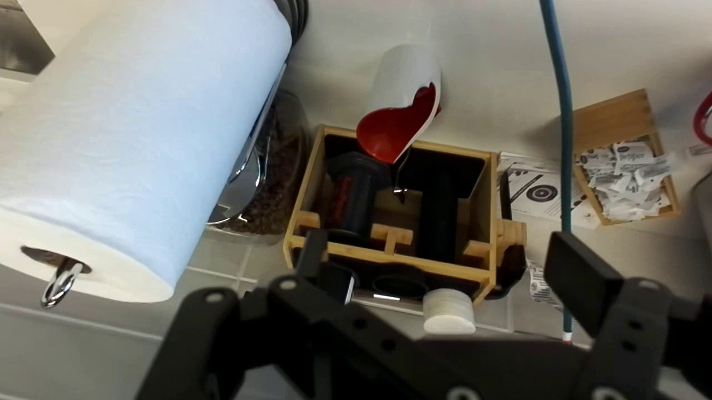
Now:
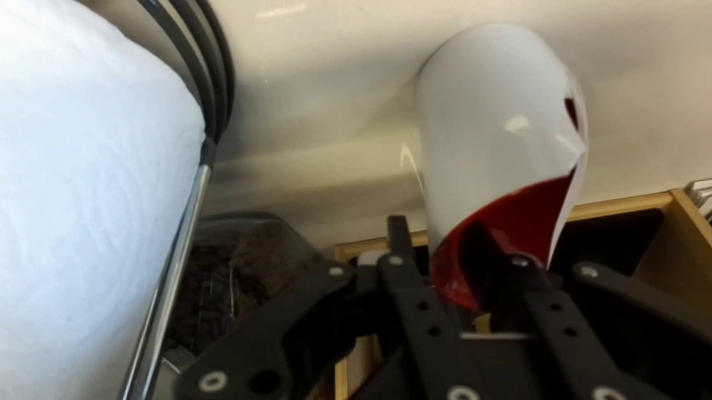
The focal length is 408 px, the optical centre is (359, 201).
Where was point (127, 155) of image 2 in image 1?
[273, 55]
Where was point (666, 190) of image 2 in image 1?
[489, 151]
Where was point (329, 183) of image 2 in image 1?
[329, 90]
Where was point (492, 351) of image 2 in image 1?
on the gripper
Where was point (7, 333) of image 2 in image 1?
[250, 94]
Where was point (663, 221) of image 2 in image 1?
[484, 166]
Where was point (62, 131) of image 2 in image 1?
[263, 44]
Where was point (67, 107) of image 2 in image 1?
[264, 36]
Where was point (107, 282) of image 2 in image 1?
[263, 92]
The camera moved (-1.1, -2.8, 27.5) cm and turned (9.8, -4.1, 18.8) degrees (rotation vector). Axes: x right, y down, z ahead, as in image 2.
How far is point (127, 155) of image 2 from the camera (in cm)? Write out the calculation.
Same point in image 1: (273, 55)
Lens distortion: small
With the camera's turn undone = (273, 55) rotated by (-9.8, 4.1, -18.8) degrees = (276, 159)
Disparity in x = 276 − 127 = 149 px
Pixels from centre = 276 − 359 = -83 px
Depth = (focal length × move right − pixels from centre × move ahead) ÷ disparity = (408 × (-1.1) − (-83) × 27.5) ÷ 149 = (-448.8 − (-2282.5)) ÷ 149 = 1833.7 ÷ 149 = 12.3 cm
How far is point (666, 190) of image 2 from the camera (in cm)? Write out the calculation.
Same point in image 1: (489, 151)
Lens distortion: small
With the camera's turn undone = (489, 151) rotated by (-9.8, 4.1, -18.8) degrees = (507, 175)
Disparity in x = 507 − 666 = -159 px
Pixels from centre = 507 − 359 = 148 px
Depth = (focal length × move right − pixels from centre × move ahead) ÷ disparity = (408 × (-1.1) − 148 × 27.5) ÷ (-159) = (-448.8 − 4070) ÷ (-159) = -4518.8 ÷ (-159) = 28.4 cm
